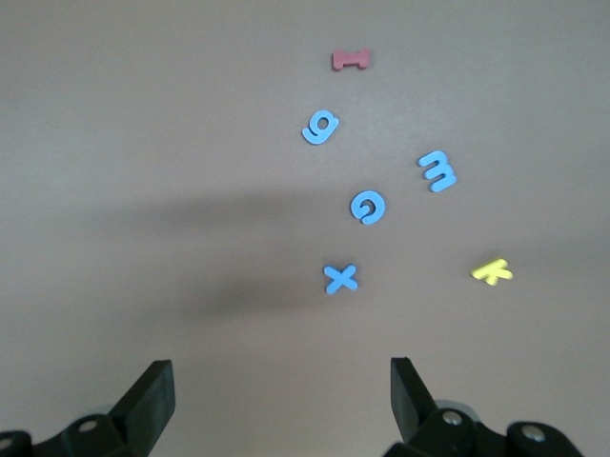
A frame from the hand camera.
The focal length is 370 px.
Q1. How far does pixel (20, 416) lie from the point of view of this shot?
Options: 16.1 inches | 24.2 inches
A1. 16.1 inches

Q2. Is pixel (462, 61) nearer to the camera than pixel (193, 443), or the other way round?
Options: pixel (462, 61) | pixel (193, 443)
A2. pixel (462, 61)

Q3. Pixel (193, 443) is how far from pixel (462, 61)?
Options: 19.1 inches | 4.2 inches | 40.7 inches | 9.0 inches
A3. 19.1 inches

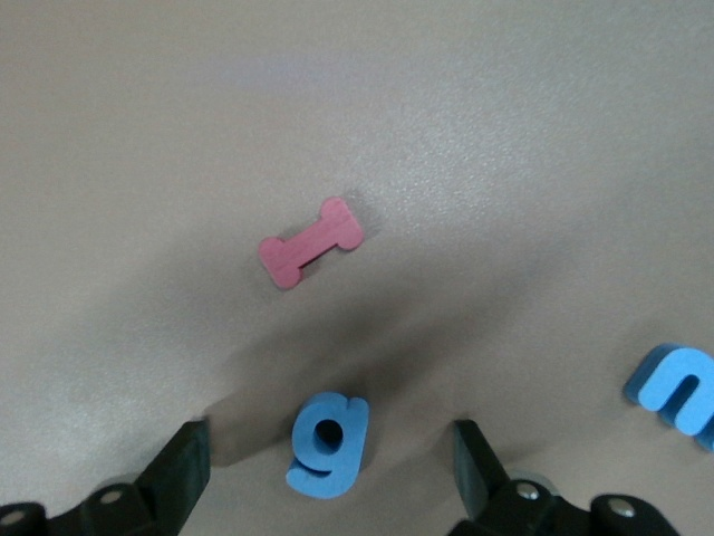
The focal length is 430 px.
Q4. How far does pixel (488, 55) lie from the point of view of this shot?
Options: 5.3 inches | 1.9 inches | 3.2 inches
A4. 5.3 inches

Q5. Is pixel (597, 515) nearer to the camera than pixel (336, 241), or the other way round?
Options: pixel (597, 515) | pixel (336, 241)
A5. pixel (597, 515)

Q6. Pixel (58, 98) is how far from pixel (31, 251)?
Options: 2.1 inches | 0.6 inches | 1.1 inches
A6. 2.1 inches

